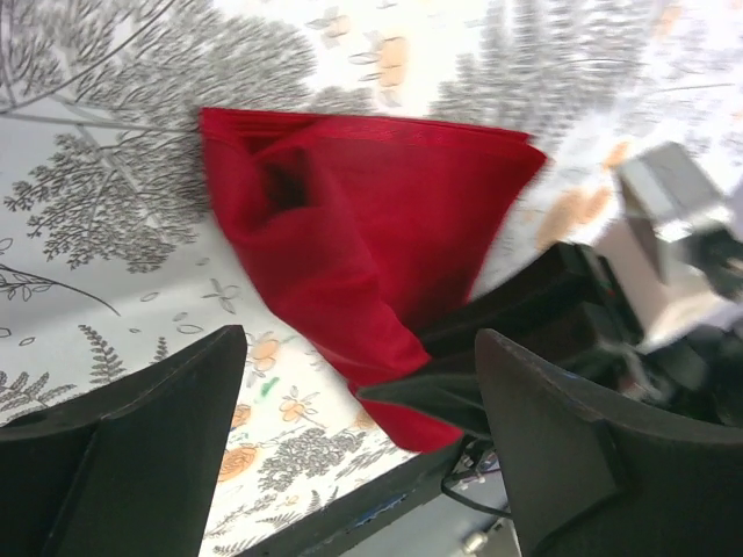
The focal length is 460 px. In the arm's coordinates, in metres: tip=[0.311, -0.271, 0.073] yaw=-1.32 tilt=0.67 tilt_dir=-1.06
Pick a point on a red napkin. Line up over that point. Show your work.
Red napkin: at (403, 196)
Spot straight below the gripper: (313, 293)
Error right in the picture ≈ 0.060 m
Error up in the picture ≈ 0.009 m
Picture right, in the arm's axes = (cos(yaw), sin(yaw)) = (cos(-1.32), sin(-1.32)) = (0.248, -0.969)
Picture up, in the arm's axes = (-sin(yaw), cos(yaw)) = (0.969, 0.248)
Move = error right × picture right + error up × picture up = 0.060 × (0.248, -0.969) + 0.009 × (0.969, 0.248) = (0.024, -0.056) m
Goal = tip + move = (0.311, -0.271) + (0.024, -0.056) = (0.335, -0.327) m
Distance to move = √(0.024² + (-0.056)²) = 0.061 m
Already lined up (within 0.02 m)? 0.061 ≥ 0.02, so no
